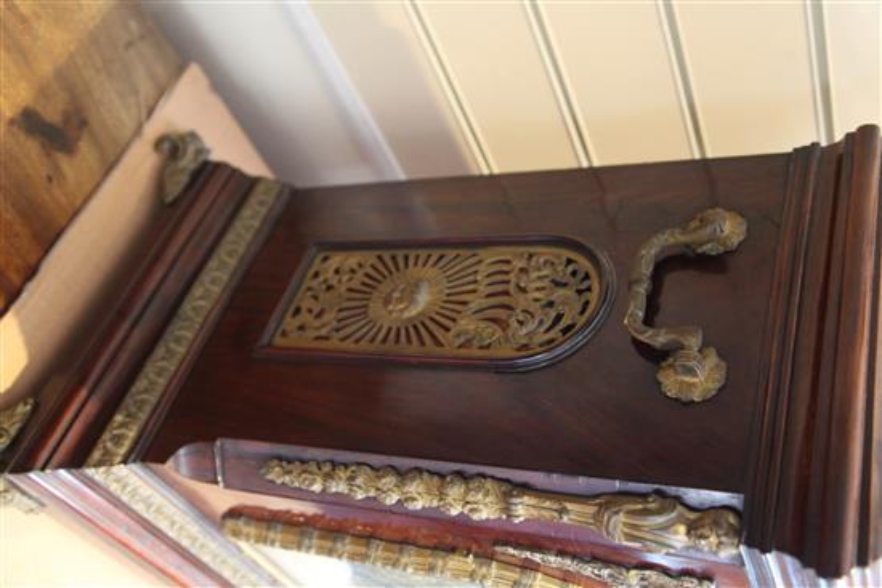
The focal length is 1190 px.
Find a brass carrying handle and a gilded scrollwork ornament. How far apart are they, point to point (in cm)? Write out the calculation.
Brass carrying handle: at (683, 342), depth ≈ 57.1 cm
Gilded scrollwork ornament: at (521, 505), depth ≈ 56.8 cm
Offset in the image plane ≈ 11.0 cm
Depth offset = 57.1 - 56.8 = 0.3 cm
Total distance = √(offset in the image plane² + depth offset²) = √(11.0² + 0.3²) = 11.0 cm
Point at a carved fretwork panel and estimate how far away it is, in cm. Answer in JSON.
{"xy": [446, 303], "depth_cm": 65.7}
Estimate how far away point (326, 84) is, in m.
0.857
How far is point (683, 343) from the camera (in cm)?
57.1
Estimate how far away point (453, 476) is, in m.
0.586
